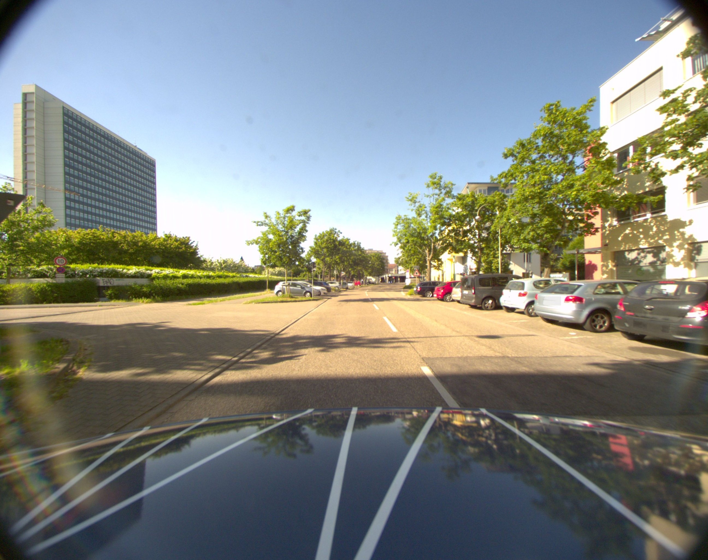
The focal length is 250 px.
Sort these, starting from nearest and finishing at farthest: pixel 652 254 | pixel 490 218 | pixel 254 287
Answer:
pixel 652 254
pixel 490 218
pixel 254 287

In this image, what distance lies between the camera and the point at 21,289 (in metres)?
15.1

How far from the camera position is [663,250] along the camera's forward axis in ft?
46.4

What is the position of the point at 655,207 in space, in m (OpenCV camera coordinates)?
(17.69, -4.39, 14.64)

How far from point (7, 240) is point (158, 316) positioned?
14.3 meters

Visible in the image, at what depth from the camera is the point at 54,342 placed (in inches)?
222

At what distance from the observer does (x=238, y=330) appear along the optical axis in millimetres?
8483

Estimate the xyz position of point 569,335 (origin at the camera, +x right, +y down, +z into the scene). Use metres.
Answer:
(6.68, 1.62, 7.74)

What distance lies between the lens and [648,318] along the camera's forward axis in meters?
5.12

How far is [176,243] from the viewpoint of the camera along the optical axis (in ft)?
119

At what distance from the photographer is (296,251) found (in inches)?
721

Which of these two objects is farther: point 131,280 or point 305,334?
point 131,280

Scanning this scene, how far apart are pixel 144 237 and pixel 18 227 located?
68.1ft

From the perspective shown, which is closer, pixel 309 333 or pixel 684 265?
pixel 309 333

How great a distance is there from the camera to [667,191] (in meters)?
13.9

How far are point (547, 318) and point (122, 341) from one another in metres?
12.0

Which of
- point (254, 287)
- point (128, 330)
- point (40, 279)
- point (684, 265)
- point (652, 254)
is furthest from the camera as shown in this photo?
point (254, 287)

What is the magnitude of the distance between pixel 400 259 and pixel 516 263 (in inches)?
845

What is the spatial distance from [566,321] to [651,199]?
16.2 m

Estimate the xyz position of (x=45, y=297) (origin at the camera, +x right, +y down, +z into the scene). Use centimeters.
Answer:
(-1903, 92, 1528)

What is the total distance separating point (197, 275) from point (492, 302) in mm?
28765

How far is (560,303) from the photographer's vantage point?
7319 mm

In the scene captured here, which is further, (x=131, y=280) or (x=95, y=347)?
(x=131, y=280)
